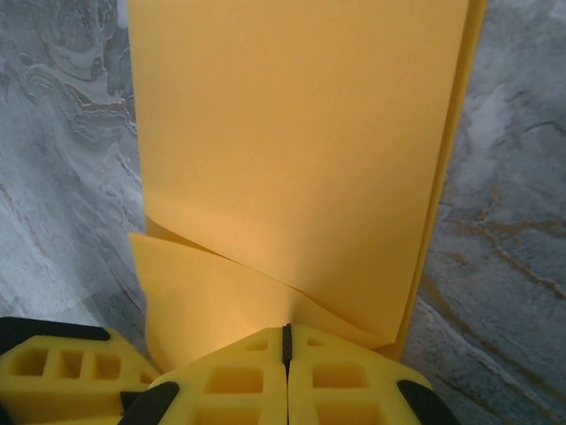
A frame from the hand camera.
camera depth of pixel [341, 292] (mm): 81
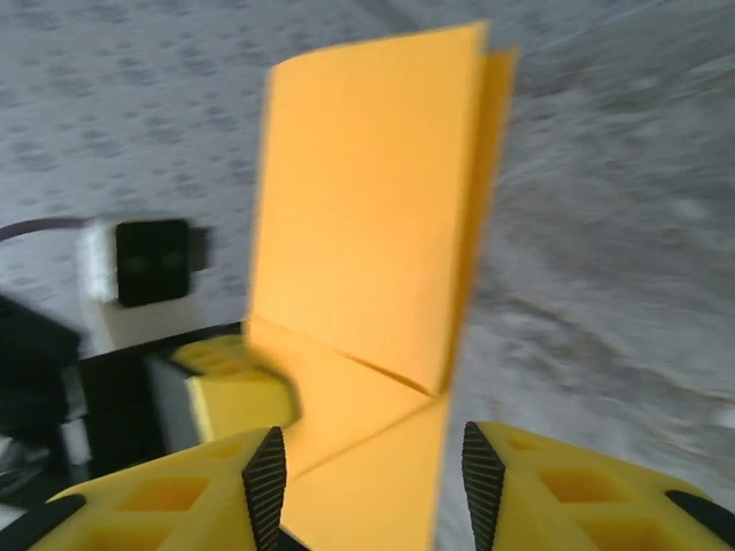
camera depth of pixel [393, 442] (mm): 145
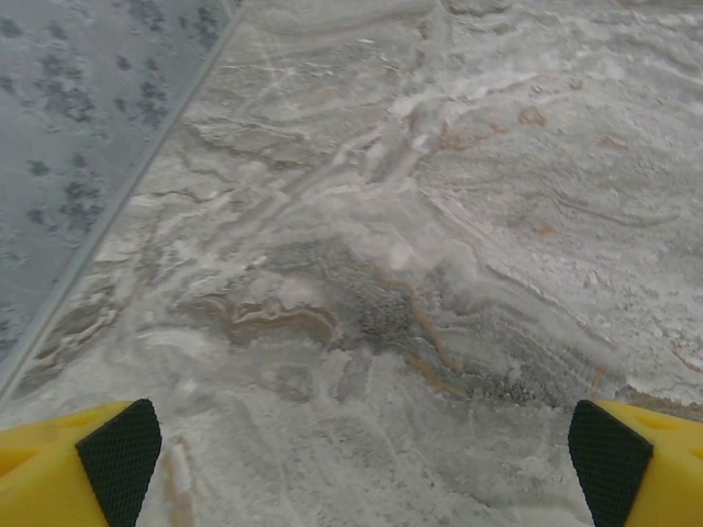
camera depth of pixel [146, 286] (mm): 234
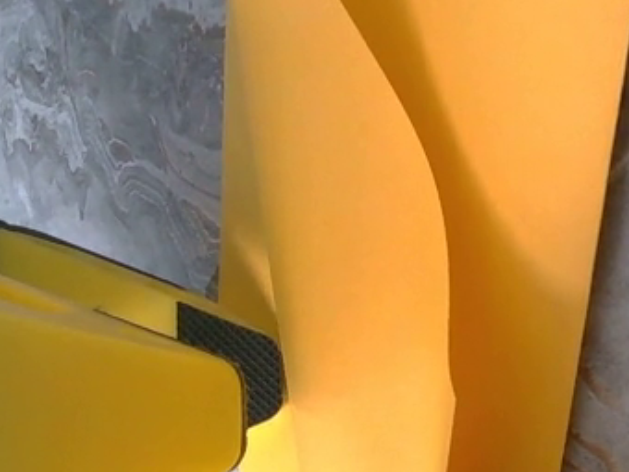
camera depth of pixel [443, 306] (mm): 95
